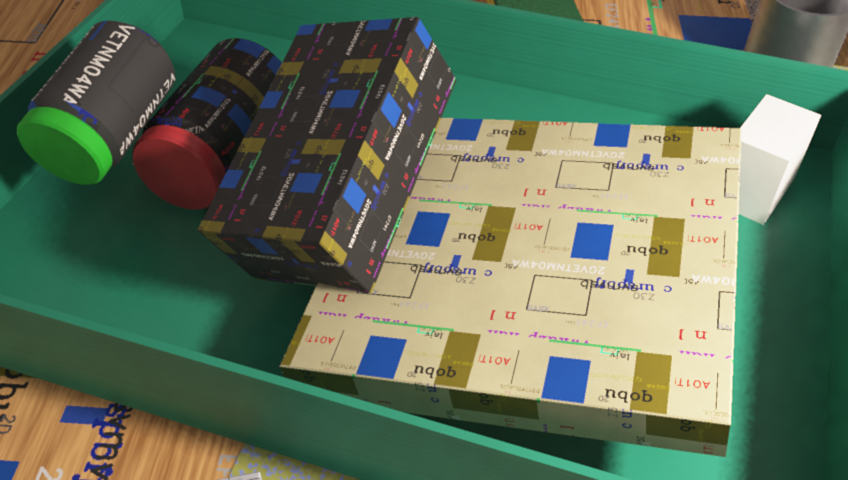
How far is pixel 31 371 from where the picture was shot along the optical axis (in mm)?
554

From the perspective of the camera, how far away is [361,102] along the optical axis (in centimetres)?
53.7

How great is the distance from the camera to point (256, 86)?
2.174 ft

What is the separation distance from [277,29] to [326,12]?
5.8 centimetres

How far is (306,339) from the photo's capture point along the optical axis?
51.8cm

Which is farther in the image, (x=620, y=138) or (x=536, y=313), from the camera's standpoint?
(x=620, y=138)

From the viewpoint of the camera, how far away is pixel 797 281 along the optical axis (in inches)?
24.32

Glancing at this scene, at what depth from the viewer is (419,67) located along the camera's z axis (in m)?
0.562

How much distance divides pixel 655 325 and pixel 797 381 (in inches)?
5.47

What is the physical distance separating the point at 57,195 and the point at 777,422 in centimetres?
53.0

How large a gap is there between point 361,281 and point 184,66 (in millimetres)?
362

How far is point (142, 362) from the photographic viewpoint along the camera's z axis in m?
0.498

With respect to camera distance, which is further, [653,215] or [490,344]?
[653,215]

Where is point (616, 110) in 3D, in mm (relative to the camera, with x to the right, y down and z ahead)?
(163, -110, 750)

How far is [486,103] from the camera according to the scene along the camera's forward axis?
2.476 ft

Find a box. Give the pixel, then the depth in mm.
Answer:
(332, 154), 524 mm

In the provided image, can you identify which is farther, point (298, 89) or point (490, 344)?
point (298, 89)

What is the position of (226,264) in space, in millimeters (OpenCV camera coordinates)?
(-139, 17, 623)
